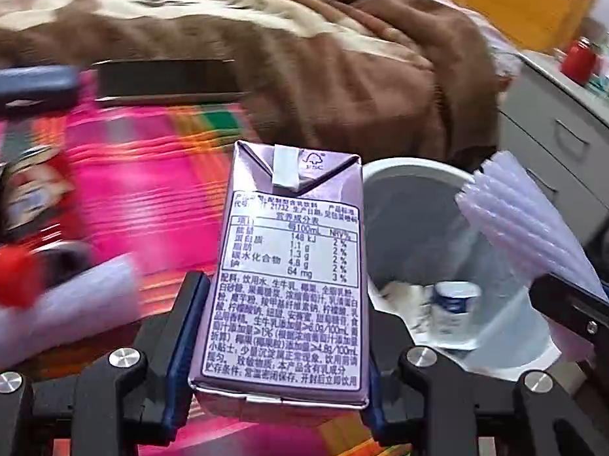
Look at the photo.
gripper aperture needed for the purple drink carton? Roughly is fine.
approx. 35 mm
